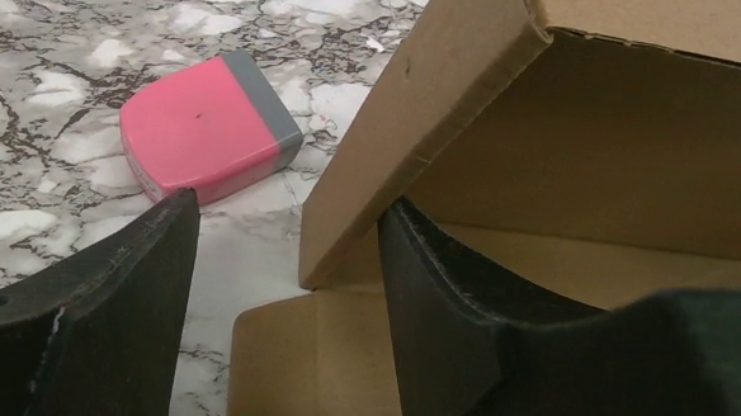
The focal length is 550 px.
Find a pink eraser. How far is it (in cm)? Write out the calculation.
Position in the image: (211, 136)
Opposite edges: (132, 168), (276, 96)
Size in pixels = sqrt((276 - 132)^2 + (168 - 96)^2) = 161 px
True size: about 5.3 cm
Depth = focal length * true size / size in pixels = 550 * 5.3 / 161 = 18.1 cm
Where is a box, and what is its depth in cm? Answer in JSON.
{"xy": [600, 118], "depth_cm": 13.3}
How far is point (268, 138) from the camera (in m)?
0.181
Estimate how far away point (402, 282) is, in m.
0.105
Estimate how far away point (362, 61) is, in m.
0.239
